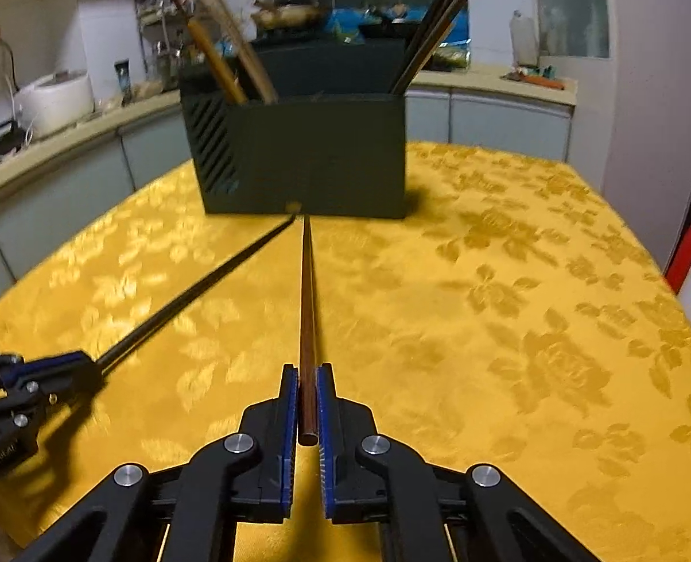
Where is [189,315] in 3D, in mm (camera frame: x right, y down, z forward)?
(-105, 23, 222)

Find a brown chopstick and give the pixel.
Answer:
(307, 310)

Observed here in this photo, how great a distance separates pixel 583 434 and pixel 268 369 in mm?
174

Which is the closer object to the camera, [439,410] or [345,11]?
[439,410]

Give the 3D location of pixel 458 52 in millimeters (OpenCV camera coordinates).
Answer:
(507, -966, 1228)

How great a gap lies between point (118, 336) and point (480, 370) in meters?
0.231

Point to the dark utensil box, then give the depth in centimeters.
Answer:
(305, 155), 29.7 centimeters

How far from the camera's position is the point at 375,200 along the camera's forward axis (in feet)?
1.030

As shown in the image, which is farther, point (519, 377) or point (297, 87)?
point (297, 87)

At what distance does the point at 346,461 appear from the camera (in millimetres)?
70

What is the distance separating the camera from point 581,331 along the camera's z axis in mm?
197

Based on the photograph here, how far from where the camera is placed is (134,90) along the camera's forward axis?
1.025 m

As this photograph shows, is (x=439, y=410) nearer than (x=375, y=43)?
Yes

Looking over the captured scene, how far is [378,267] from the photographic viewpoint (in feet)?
0.858

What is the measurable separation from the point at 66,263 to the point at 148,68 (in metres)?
1.329

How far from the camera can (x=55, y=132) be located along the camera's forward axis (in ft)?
2.536

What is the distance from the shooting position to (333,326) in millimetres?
212

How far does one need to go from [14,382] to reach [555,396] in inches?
11.35

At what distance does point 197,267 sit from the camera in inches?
10.64
